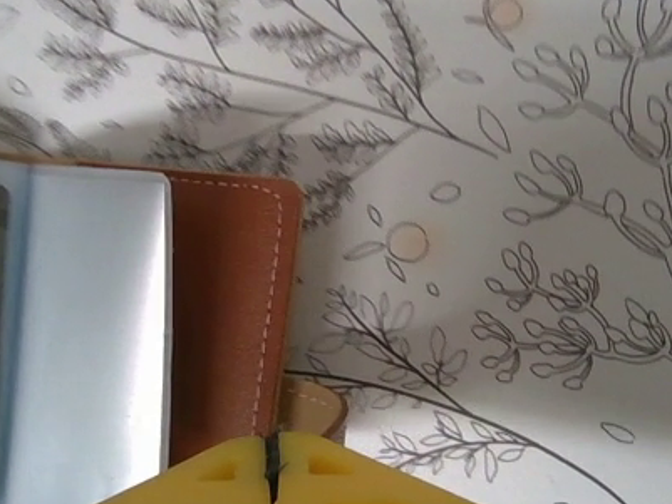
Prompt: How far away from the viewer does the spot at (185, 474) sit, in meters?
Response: 0.078 meters

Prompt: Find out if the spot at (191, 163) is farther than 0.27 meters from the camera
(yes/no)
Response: no

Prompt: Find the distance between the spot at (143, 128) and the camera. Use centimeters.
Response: 15.7 centimeters

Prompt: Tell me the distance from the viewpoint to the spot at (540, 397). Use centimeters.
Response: 14.8 centimeters

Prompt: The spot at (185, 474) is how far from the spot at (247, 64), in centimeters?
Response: 10.4 centimeters

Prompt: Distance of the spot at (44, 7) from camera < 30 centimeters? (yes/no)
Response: yes

